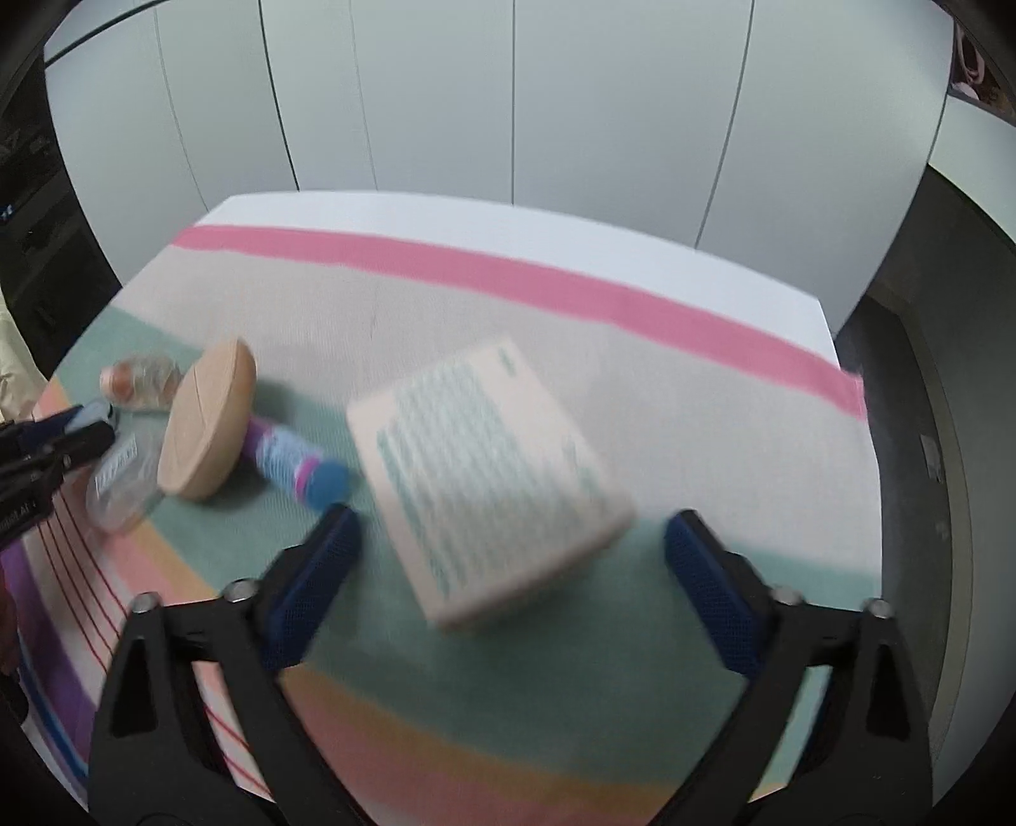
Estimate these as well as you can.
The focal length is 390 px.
Compared with the blurred box located at [483, 477], is the small tube on the right or the left in the picture? left
Given a 10 cm finger opening, is the blurred box located at [483, 477] too wide? (yes/no) no
From where the camera sits, is the small tube farther or closer than the blurred box located at [483, 477]? farther
